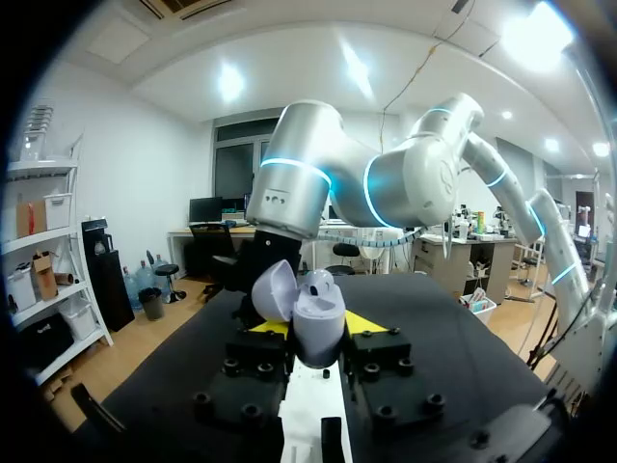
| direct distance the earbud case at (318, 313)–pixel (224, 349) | 0.32 m |
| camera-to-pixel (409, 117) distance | 2.34 m |
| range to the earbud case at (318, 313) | 0.09 m |
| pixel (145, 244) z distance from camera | 1.74 m |
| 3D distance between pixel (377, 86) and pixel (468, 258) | 2.11 m |
